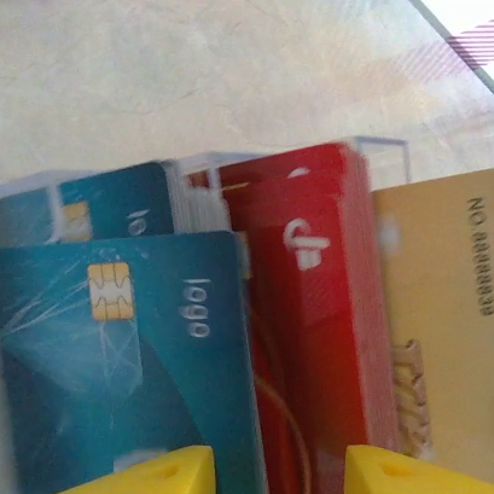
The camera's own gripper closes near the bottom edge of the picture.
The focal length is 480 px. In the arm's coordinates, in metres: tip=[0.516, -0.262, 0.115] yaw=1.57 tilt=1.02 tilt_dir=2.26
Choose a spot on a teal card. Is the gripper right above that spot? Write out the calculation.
Teal card: pixel (127, 375)
Spot straight below the gripper: (268, 468)
Error right in the picture ≈ -0.018 m
Error up in the picture ≈ 0.018 m
Picture right, in the arm's axes = (cos(yaw), sin(yaw)) = (cos(1.57), sin(1.57)) = (0.001, 1.000)
Picture up, in the arm's axes = (-sin(yaw), cos(yaw)) = (-1.000, 0.001)
Move = error right × picture right + error up × picture up = -0.018 × (0.001, 1.000) + 0.018 × (-1.000, 0.001) = (-0.018, -0.018) m
Target = tip + move = (0.516, -0.262) + (-0.018, -0.018) = (0.498, -0.280) m
Length of the move = √((-0.018)² + (-0.018)²) = 0.025 m
Lined up (within 0.02 m)? 0.025 ≥ 0.02, so no
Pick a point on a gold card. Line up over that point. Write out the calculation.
Gold card: pixel (458, 302)
Spot straight below the gripper: (268, 468)
Error right in the picture ≈ 0.028 m
Error up in the picture ≈ 0.033 m
Picture right, in the arm's axes = (cos(yaw), sin(yaw)) = (cos(1.57), sin(1.57)) = (0.001, 1.000)
Picture up, in the arm's axes = (-sin(yaw), cos(yaw)) = (-1.000, 0.001)
Move = error right × picture right + error up × picture up = 0.028 × (0.001, 1.000) + 0.033 × (-1.000, 0.001) = (-0.033, 0.028) m
Target = tip + move = (0.516, -0.262) + (-0.033, 0.028) = (0.483, -0.234) m
Length of the move = √((-0.033)² + 0.028²) = 0.043 m
Lined up to begin with (within 0.02 m)? 0.043 ≥ 0.02, so no
